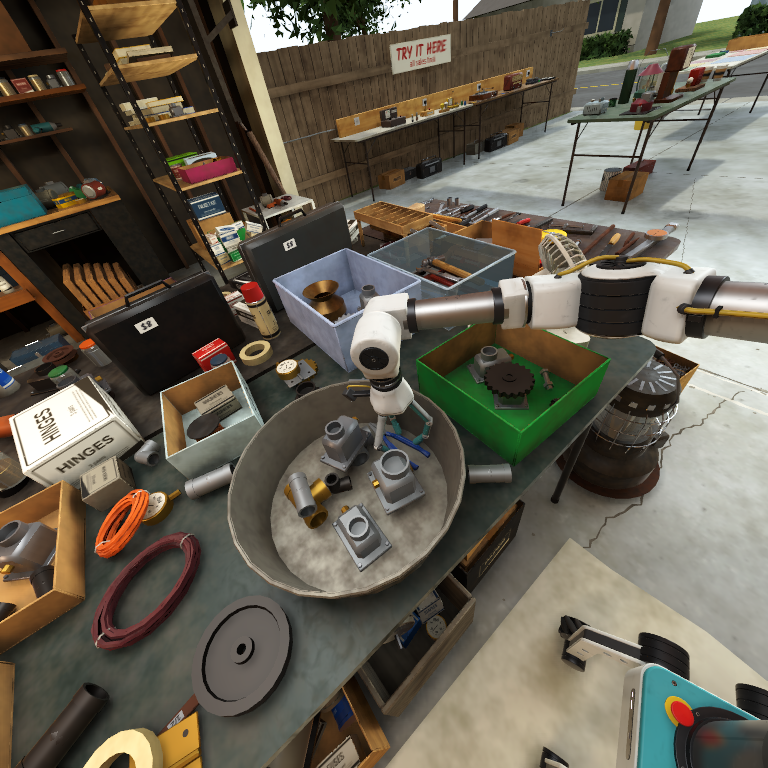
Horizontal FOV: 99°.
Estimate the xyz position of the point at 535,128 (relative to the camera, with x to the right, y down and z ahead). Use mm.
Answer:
(3107, -5240, 6743)

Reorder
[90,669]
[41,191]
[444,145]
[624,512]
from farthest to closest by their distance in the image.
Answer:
1. [444,145]
2. [41,191]
3. [624,512]
4. [90,669]

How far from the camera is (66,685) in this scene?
52.6 cm

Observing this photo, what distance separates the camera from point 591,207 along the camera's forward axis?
338.9cm

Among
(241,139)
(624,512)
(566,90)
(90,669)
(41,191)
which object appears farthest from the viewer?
(566,90)

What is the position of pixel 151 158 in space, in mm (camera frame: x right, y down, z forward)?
(-2376, -2304, 3360)

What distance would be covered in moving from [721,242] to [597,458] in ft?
8.394

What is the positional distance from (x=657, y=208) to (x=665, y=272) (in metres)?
3.840

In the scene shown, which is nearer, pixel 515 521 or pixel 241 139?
pixel 515 521

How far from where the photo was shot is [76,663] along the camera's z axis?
0.546 meters

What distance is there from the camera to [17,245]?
2.467 m

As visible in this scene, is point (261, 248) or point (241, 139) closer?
point (261, 248)

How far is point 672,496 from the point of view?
1.267 m

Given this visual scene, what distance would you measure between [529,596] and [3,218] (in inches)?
156.43

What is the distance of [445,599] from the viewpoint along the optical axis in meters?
1.132

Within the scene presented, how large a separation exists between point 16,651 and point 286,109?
5339mm

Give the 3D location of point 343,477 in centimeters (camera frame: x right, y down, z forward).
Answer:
(-8.5, 19.6, 69.1)

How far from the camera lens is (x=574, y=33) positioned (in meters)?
6.504

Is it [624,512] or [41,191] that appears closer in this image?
[624,512]

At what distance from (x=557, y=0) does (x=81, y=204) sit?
1050.09 inches

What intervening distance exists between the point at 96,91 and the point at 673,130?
739.6 centimetres

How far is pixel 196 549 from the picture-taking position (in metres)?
0.636

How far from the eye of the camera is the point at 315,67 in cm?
412.7
